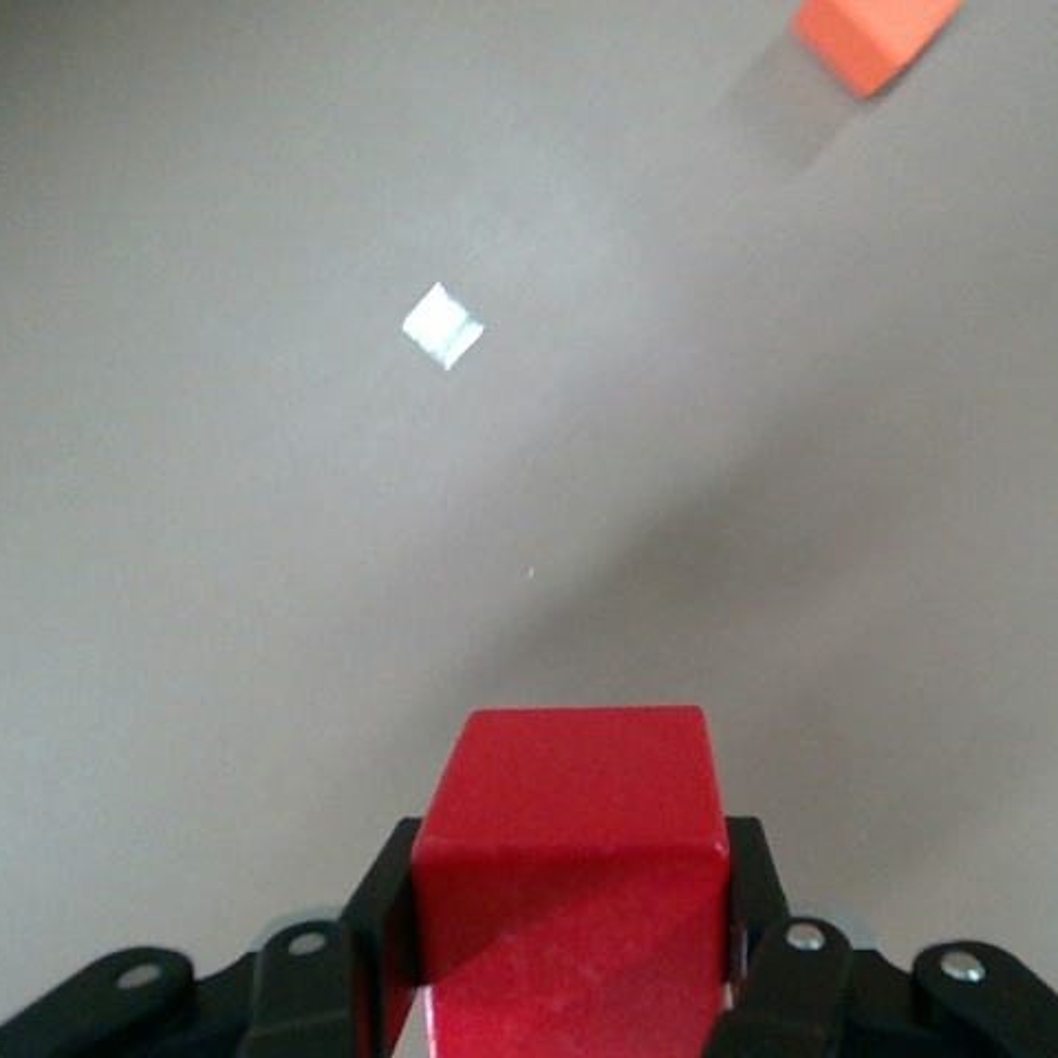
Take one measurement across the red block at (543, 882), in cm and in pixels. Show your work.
Real size: about 4.8 cm
Edges: (415, 882), (726, 882)
Size in pixels = 726 - 415 = 311 px
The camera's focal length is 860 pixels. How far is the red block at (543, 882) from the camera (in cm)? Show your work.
Distance from the camera = focal length * real size / size in pixels = 860 * 4.8 / 311 = 13.3 cm
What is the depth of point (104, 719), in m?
0.429
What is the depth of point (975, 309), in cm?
42.7
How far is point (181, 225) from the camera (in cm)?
38.7
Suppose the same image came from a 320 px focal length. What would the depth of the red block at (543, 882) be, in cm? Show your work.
Distance from the camera = focal length * real size / size in pixels = 320 * 4.8 / 311 = 4.9 cm
